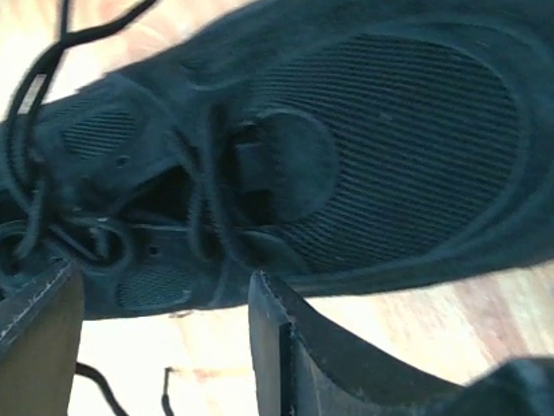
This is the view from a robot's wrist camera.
- Which of the two, the spot at (50, 239) or the spot at (467, 362), is further from the camera?
- The spot at (467, 362)
- Tell me the distance from the viewpoint to the spot at (63, 364). No need to be exact.
- 12cm
- the depth at the spot at (331, 44)? No need to be exact.
- 14cm
- Is the distance from the camera to the spot at (187, 340) greater than the distance to the spot at (291, 316)?
- Yes
